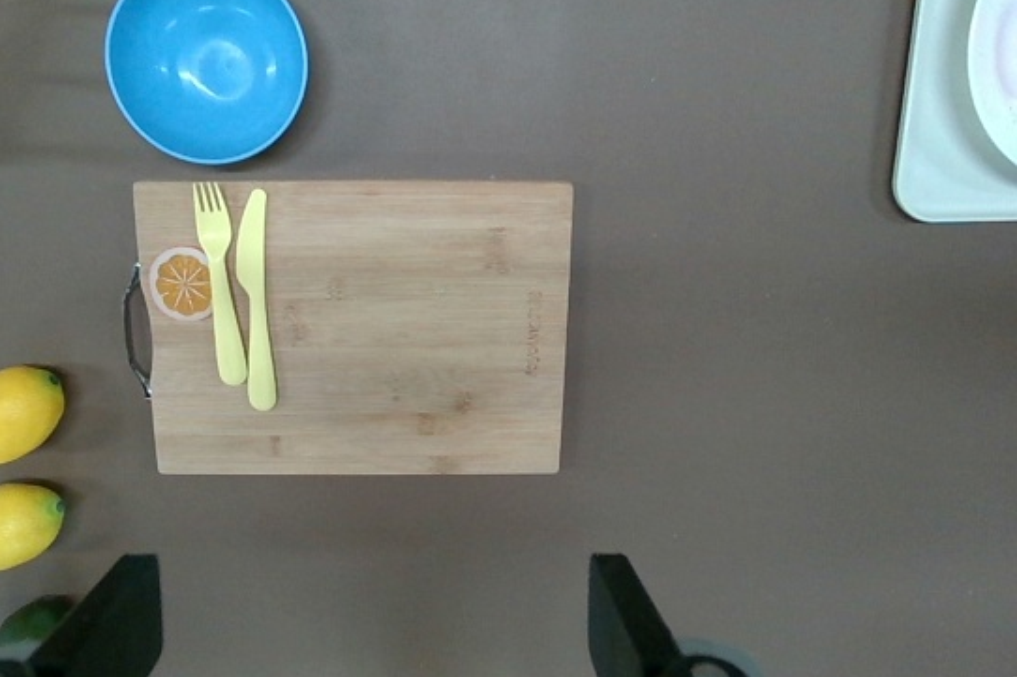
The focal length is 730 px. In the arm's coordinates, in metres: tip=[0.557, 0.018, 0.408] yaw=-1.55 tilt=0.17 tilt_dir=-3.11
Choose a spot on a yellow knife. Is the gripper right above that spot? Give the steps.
Yellow knife: pixel (252, 231)
Spot straight below the gripper: (406, 240)
Offset right in the image ≈ -0.117 m
Offset up in the image ≈ 0.010 m
Image right, in the arm's axes = (cos(yaw), sin(yaw)) = (cos(-1.55), sin(-1.55)) = (0.021, -1.000)
Image up, in the arm's axes = (-sin(yaw), cos(yaw)) = (1.000, 0.021)
Move = offset right * image right + offset up * image up = -0.117 * (0.021, -1.000) + 0.010 * (1.000, 0.021) = (0.008, 0.117) m
Goal = tip + move = (0.557, 0.018) + (0.008, 0.117) = (0.565, 0.135) m
Length of the move = sqrt(0.008^2 + 0.117^2) = 0.117 m
Lined up (within 0.02 m)? 0.117 >= 0.02, so no
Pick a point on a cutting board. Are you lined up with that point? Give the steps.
Cutting board: pixel (419, 291)
Spot straight below the gripper: (406, 240)
Offset right in the image ≈ 0.008 m
Offset up in the image ≈ -0.040 m
Image right, in the arm's axes = (cos(yaw), sin(yaw)) = (cos(-1.55), sin(-1.55)) = (0.021, -1.000)
Image up, in the arm's axes = (-sin(yaw), cos(yaw)) = (1.000, 0.021)
Move = offset right * image right + offset up * image up = 0.008 * (0.021, -1.000) + (-0.040) * (1.000, 0.021) = (-0.040, -0.009) m
Goal = tip + move = (0.557, 0.018) + (-0.040, -0.009) = (0.517, 0.009) m
Length of the move = sqrt((-0.040)^2 + (-0.009)^2) = 0.041 m
Lined up (within 0.02 m)? 0.041 >= 0.02, so no
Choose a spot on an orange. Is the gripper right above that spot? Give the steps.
Orange: pixel (181, 287)
Spot straight below the gripper: (406, 240)
Offset right in the image ≈ -0.175 m
Offset up in the image ≈ -0.032 m
Image right, in the arm's axes = (cos(yaw), sin(yaw)) = (cos(-1.55), sin(-1.55)) = (0.021, -1.000)
Image up, in the arm's axes = (-sin(yaw), cos(yaw)) = (1.000, 0.021)
Move = offset right * image right + offset up * image up = -0.175 * (0.021, -1.000) + (-0.032) * (1.000, 0.021) = (-0.036, 0.174) m
Goal = tip + move = (0.557, 0.018) + (-0.036, 0.174) = (0.521, 0.192) m
Length of the move = sqrt((-0.036)^2 + 0.174^2) = 0.178 m
Lined up (within 0.02 m)? 0.178 >= 0.02, so no
